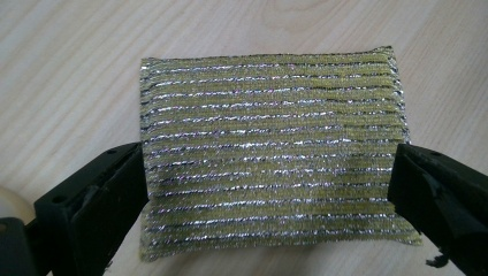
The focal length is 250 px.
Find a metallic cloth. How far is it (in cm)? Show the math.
Location: (273, 129)
Edges: (268, 56), (280, 244)
Size in the image = sqrt((280 - 268)^2 + (244 - 56)^2) = 188 px
True size: about 9.4 cm
Distance = focal length * true size / size in the image = 250 * 9.4 / 188 = 12.5 cm
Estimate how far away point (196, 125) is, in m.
0.125
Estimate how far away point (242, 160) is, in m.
0.121
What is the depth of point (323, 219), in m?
0.116
